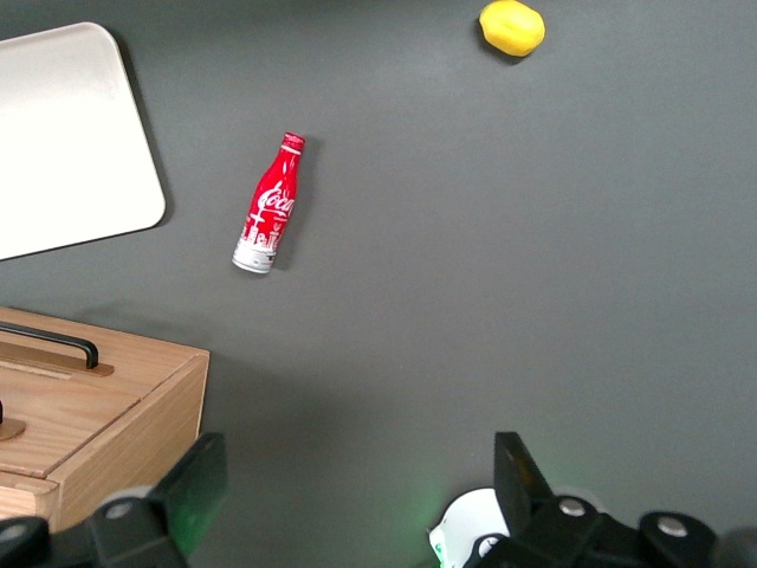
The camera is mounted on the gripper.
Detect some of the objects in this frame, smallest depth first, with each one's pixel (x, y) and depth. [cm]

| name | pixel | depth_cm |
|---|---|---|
| wooden box | [89, 436] | 43.3 |
| yellow lemon | [511, 26] | 55.8 |
| red coca-cola bottle | [273, 199] | 58.9 |
| white tray | [77, 165] | 62.8 |

